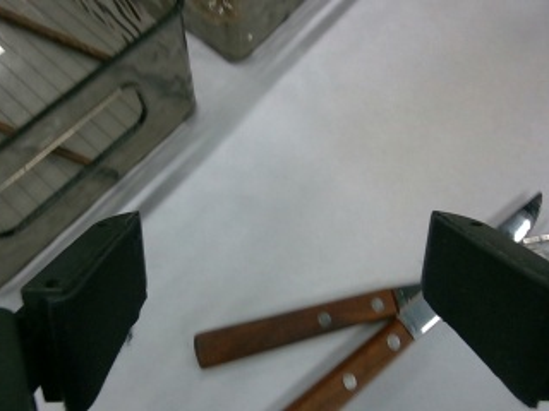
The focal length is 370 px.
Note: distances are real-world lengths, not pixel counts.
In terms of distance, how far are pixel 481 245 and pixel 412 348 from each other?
12.5cm

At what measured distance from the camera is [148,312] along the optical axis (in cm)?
17.8

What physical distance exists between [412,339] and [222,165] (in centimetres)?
13.1

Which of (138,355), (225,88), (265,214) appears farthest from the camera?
(225,88)

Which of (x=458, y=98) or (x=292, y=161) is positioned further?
(x=458, y=98)

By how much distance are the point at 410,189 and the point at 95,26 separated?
0.692 ft

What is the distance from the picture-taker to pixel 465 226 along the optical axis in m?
0.085

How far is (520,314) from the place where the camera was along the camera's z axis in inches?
2.78

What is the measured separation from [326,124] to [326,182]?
0.036 metres

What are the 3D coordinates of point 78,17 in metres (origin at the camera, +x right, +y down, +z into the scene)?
(-0.121, -0.116, 0.222)

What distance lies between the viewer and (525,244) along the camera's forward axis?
0.670 ft

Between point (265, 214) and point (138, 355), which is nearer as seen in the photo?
point (138, 355)

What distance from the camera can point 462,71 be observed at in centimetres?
23.6

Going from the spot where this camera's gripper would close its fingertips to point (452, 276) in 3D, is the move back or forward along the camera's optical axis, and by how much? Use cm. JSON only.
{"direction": "back", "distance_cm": 2.7}

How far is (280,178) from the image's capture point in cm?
20.5

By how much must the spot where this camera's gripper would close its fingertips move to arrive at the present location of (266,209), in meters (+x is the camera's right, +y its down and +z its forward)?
(-0.008, -0.005, 0.085)

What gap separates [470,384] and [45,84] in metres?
0.275

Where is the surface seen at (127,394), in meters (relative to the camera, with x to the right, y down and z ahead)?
(-0.067, 0.087, 0.166)

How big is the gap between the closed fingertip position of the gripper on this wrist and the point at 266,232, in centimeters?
8.2

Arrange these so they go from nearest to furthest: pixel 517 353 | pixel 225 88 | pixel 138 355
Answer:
pixel 517 353 → pixel 138 355 → pixel 225 88

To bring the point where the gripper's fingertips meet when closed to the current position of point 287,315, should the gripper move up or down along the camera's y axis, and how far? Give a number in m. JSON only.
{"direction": "down", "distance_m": 0.045}

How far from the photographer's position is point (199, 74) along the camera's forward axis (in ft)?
0.726

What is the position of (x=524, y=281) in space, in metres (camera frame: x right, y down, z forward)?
(0.045, 0.014, 0.069)

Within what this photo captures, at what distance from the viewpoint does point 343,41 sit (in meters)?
0.236

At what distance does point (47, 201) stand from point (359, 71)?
7.32 inches

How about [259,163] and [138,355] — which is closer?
[138,355]

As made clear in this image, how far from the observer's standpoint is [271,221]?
0.197 meters
